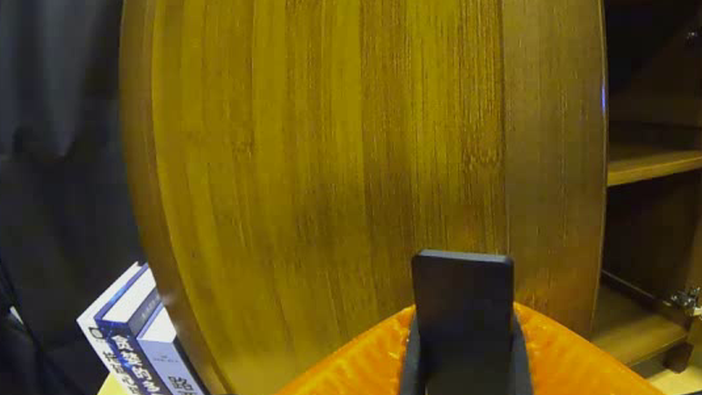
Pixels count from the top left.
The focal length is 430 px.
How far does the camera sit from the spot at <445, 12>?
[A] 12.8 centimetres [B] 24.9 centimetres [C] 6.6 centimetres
A
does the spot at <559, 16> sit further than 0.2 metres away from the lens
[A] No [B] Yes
A
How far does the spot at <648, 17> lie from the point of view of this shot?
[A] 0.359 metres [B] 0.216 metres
A
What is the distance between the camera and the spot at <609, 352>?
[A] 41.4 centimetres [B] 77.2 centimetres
A
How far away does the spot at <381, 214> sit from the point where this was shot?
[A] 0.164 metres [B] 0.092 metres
A
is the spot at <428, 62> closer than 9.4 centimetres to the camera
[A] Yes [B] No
B
